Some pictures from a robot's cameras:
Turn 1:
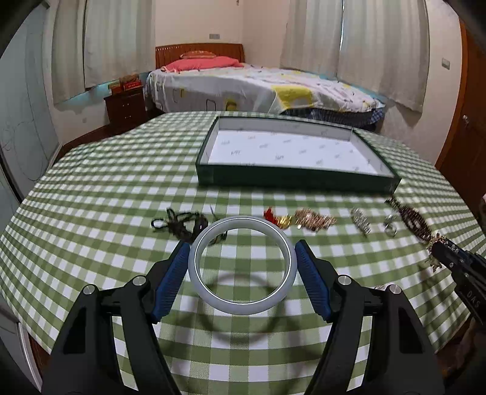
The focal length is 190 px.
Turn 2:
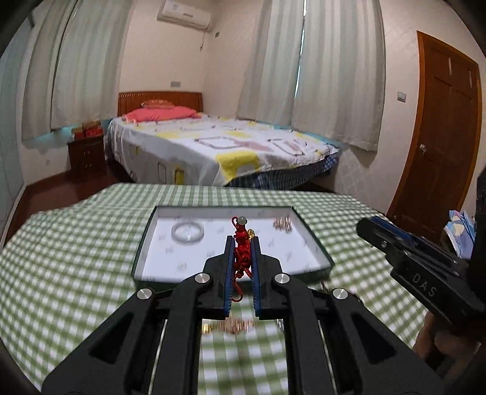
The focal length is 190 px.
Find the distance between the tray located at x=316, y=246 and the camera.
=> 34.2 cm
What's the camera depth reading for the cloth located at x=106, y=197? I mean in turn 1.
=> 22.6 cm
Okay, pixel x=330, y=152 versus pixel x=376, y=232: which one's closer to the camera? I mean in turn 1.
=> Pixel x=376, y=232
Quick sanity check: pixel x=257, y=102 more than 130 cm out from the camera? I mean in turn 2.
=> Yes
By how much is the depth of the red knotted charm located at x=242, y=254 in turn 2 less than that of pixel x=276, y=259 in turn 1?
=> 5.6 cm
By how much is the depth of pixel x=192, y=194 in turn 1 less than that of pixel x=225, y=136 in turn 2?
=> 83.1 cm
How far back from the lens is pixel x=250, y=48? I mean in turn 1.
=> 217.5 cm
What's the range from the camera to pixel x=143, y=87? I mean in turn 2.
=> 194.9 cm
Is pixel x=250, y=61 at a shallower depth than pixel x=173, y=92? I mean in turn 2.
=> Yes
